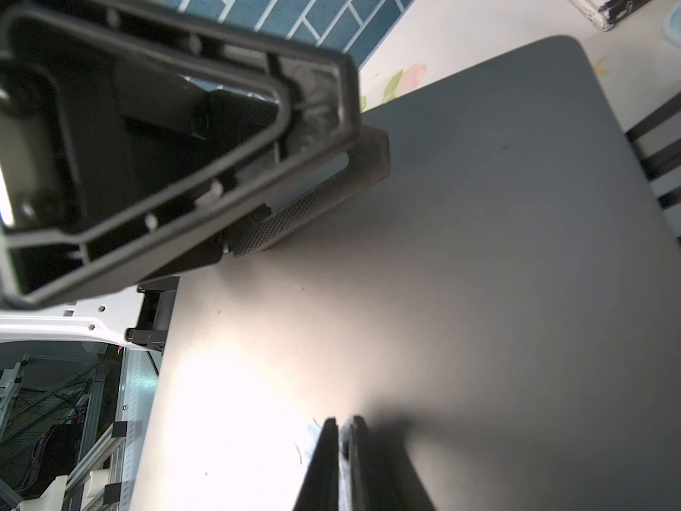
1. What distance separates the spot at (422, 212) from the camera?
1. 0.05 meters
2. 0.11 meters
2. 0.11 meters
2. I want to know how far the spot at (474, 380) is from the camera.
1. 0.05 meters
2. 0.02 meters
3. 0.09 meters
3. 0.09 meters
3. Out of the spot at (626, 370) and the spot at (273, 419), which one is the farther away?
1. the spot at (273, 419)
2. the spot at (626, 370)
1. the spot at (273, 419)
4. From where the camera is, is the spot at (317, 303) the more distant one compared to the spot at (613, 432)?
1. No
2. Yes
2. Yes
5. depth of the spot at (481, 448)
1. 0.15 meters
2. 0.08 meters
2. 0.08 meters
